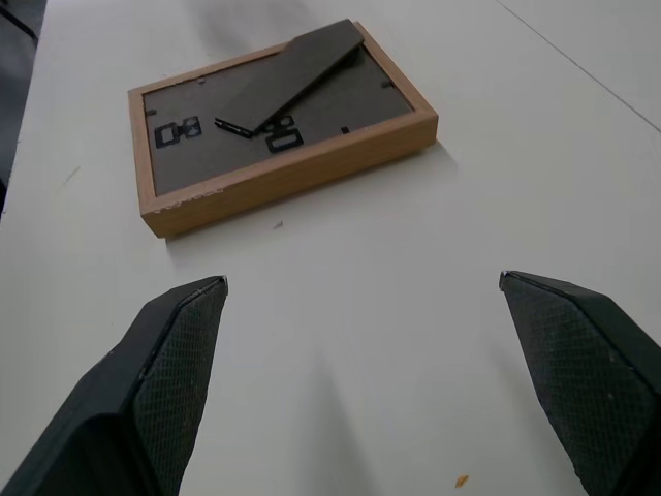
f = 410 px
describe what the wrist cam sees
A wooden picture frame lies face down on a white tabletop, with its dark backing, metal hangers and easel leg showing. Two dark textured gripper fingers reach in from the lower left and right corners. The table has a few small marks and a thin seam line at the upper right.
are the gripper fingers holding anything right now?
No, there's nothing between the fingers but bare table.
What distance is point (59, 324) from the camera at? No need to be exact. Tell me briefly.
Estimated at 8 inches.
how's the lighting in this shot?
Dim and soft, with faint shadows
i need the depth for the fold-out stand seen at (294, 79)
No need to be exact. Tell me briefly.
Depth: 10 inches.
